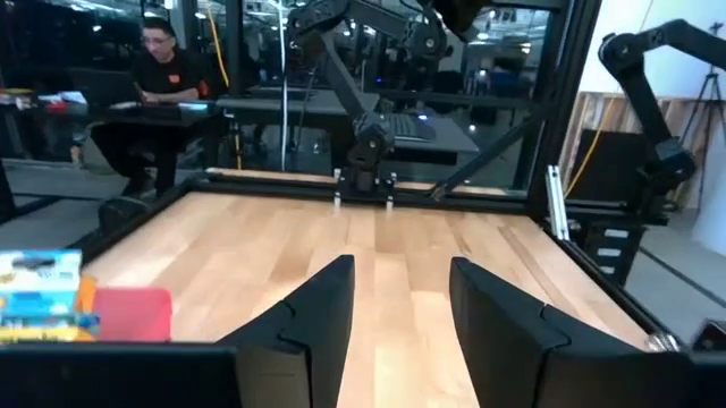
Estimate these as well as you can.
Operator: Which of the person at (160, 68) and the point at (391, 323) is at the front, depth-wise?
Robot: the point at (391, 323)
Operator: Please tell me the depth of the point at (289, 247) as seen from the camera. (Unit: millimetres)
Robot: 581 millimetres
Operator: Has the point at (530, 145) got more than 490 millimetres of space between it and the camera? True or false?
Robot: true
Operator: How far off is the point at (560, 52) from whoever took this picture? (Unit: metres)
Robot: 0.682 metres
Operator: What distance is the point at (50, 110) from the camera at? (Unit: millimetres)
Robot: 2038 millimetres
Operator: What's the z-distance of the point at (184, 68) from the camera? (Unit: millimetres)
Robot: 2663 millimetres
